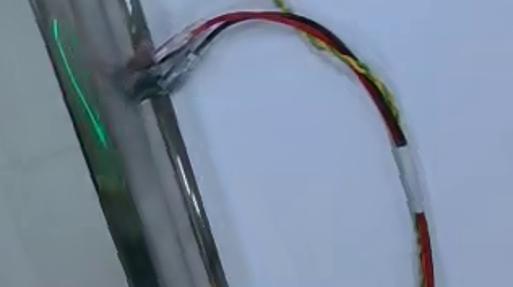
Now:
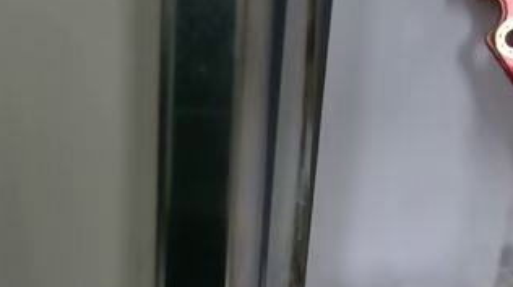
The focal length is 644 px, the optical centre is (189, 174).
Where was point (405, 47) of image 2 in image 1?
out of view
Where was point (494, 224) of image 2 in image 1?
out of view
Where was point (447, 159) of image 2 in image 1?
out of view
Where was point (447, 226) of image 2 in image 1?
out of view
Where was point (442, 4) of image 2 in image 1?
out of view
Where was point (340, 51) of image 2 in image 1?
out of view
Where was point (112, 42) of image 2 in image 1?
out of view
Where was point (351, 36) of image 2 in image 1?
out of view
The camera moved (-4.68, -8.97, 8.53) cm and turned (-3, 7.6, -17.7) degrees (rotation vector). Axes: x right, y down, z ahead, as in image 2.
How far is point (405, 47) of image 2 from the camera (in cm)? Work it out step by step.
Same point in image 1: out of view, so can't triangulate
Depth by eye: about 11.1 cm
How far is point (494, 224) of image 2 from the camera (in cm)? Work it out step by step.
Same point in image 1: out of view, so can't triangulate
Depth by eye: about 11.9 cm
